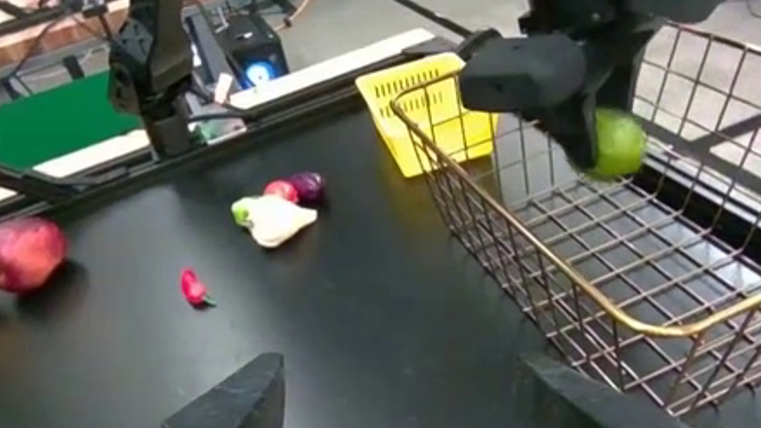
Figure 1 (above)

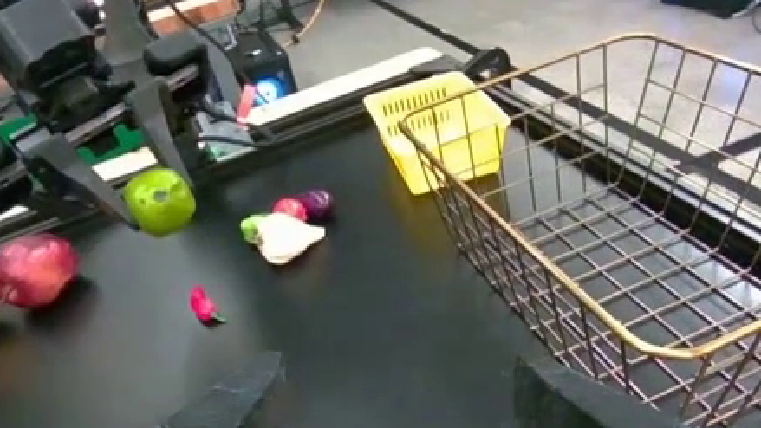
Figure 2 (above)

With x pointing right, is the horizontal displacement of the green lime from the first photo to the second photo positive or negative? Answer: negative
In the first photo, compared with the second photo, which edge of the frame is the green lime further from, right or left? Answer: left
